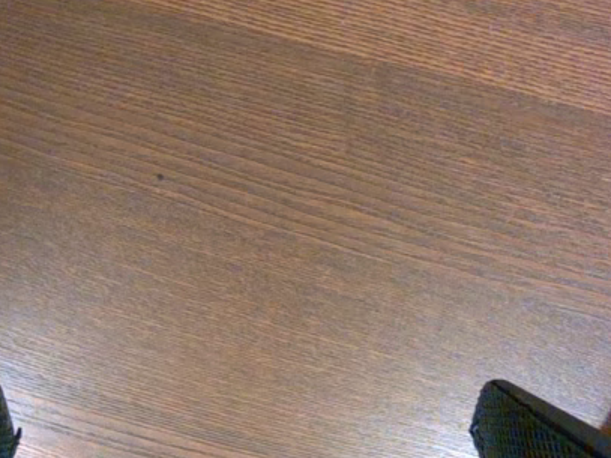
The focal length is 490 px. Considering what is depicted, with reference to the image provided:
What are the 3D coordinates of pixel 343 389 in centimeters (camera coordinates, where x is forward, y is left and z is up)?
(28.8, -2.1, -9.4)

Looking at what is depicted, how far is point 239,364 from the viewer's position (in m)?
0.287

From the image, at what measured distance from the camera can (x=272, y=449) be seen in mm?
292

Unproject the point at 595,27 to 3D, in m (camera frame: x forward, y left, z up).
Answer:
(0.273, -0.150, 0.105)

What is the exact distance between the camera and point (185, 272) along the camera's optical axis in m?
0.282

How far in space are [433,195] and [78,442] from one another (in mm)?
263

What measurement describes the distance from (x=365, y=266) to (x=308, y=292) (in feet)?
0.117

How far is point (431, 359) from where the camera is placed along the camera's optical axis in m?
0.287

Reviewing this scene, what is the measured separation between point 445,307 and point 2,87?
0.949 ft

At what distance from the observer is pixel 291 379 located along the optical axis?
28.8cm

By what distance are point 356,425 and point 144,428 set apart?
0.424 ft

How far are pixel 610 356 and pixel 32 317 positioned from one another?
337mm

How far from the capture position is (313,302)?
284mm

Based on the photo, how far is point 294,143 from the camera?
0.276m

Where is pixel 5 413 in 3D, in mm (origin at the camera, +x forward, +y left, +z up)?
(87, 58, -36)

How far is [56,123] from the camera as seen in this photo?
0.275 metres

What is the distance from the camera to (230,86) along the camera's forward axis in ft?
0.898

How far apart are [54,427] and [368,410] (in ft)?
0.644
